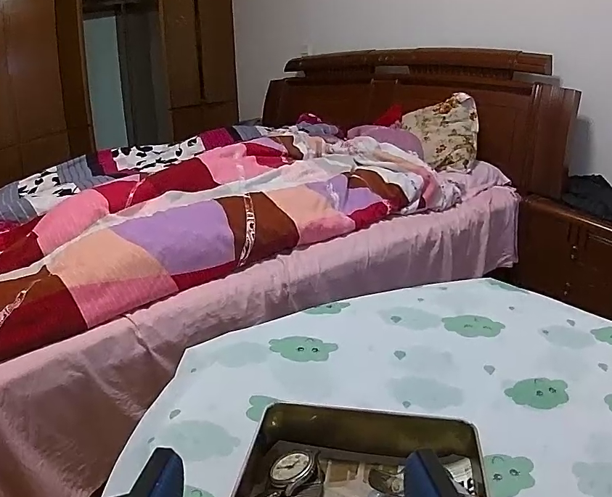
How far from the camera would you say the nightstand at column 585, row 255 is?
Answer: The nightstand at column 585, row 255 sits about 4.7 feet away.
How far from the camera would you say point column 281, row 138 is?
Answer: Point column 281, row 138 sits about 5.6 feet away.
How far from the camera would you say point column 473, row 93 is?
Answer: Point column 473, row 93 sits about 6.0 feet away.
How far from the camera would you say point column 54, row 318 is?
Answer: Point column 54, row 318 sits about 2.4 feet away.
